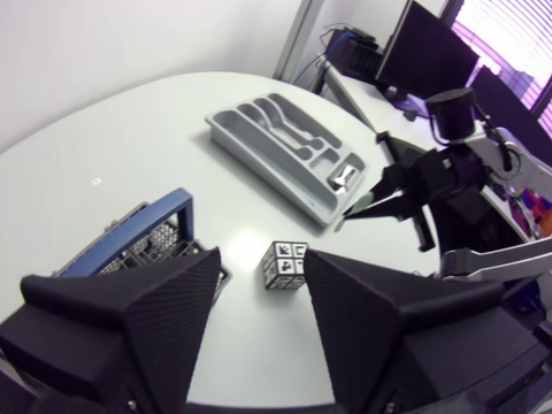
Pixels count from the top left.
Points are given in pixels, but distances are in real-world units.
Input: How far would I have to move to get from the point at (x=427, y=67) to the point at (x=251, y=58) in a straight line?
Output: ~89.2 centimeters
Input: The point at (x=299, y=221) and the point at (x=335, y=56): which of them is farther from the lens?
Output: The point at (x=335, y=56)
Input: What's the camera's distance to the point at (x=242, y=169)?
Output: ~56.4 centimeters
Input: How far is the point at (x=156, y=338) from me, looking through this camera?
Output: ~5.2 centimeters
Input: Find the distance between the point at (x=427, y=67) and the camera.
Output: ~102.4 centimeters
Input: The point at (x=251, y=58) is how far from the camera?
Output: ~104.8 centimeters
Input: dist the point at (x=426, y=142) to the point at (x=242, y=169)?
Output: ~96.5 centimeters
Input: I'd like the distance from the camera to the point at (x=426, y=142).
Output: ~106.9 centimeters
